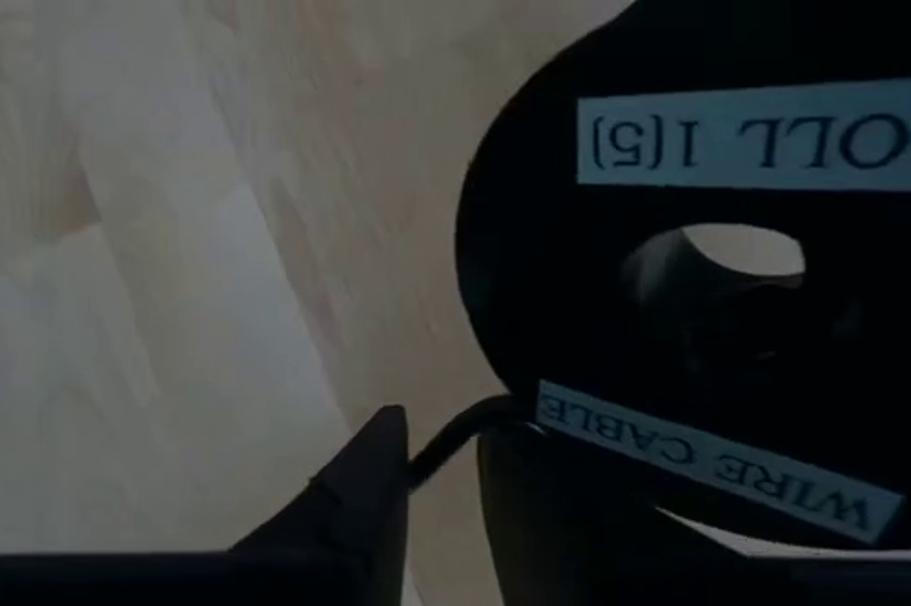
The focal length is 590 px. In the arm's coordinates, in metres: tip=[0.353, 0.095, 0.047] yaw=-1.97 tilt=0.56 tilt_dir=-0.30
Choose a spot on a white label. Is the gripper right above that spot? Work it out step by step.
White label: at (833, 501)
Spot straight below the gripper: (439, 437)
Offset right in the image ≈ 0.043 m
Offset up in the image ≈ -0.009 m
Image right, in the arm's axes = (cos(yaw), sin(yaw)) = (cos(-1.97), sin(-1.97)) = (-0.389, -0.921)
Image up, in the arm's axes = (-sin(yaw), cos(yaw)) = (0.921, -0.389)
Move = offset right × image right + offset up × image up = 0.043 × (-0.389, -0.921) + (-0.009) × (0.921, -0.389) = (-0.025, -0.036) m
Target = tip + move = (0.353, 0.095) + (-0.025, -0.036) = (0.328, 0.059) m
Length of the move = √((-0.025)² + (-0.036)²) = 0.044 m
Lined up (within 0.02 m)? 0.044 ≥ 0.02, so no
